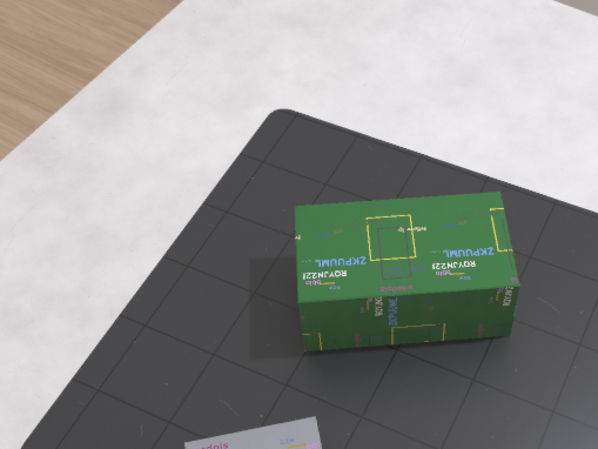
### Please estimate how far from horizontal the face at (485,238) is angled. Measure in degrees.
0 degrees.

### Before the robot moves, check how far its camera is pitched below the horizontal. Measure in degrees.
51 degrees.

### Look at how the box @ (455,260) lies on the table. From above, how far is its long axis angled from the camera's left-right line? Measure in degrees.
2 degrees.

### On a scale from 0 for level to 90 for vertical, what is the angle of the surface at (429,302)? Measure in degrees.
90 degrees.

